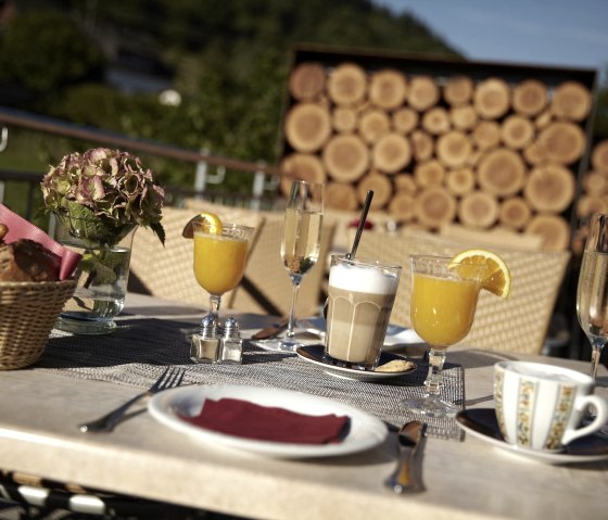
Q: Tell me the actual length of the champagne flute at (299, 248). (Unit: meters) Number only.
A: 0.21
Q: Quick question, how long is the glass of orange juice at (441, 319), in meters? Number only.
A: 0.16
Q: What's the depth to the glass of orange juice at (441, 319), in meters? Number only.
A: 1.28
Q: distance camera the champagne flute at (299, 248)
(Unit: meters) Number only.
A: 1.56
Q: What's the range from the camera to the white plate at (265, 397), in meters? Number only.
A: 1.14
